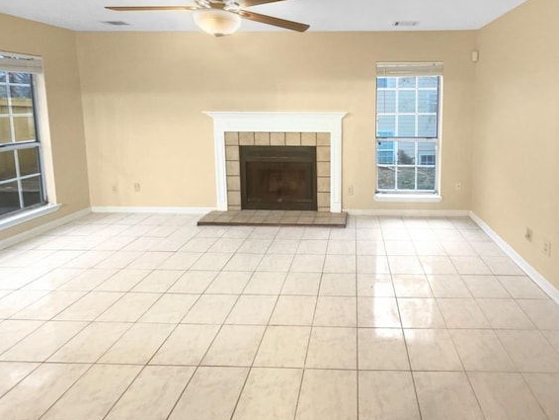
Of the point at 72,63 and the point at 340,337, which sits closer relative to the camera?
the point at 340,337

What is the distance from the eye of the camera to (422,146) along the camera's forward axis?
6.04m

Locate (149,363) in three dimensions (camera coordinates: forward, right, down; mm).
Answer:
(2692, -688, 812)

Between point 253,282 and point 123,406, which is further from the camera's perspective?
point 253,282

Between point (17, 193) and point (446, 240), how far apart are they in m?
4.39

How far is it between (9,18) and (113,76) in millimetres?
1440

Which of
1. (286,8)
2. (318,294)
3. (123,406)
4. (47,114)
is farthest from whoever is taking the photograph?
(47,114)

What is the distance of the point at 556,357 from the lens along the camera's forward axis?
2662mm

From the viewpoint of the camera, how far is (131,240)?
17.0ft

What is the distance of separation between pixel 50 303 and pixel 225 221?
250 cm

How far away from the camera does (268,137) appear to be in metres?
6.12

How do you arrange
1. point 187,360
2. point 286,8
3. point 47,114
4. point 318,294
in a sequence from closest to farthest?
point 187,360
point 318,294
point 286,8
point 47,114

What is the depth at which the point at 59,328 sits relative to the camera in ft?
10.3

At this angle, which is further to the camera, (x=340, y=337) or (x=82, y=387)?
(x=340, y=337)

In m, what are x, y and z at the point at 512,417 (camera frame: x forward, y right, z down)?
(2.15, 1.00, 0.89)

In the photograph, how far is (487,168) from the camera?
5237 mm

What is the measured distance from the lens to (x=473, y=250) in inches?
182

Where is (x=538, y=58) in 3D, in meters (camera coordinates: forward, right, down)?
(3.77, 1.92, -1.12)

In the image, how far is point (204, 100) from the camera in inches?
240

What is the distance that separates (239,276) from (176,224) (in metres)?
2.03

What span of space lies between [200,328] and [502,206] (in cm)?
312

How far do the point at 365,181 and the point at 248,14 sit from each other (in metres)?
2.94

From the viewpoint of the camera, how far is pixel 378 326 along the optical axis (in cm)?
307
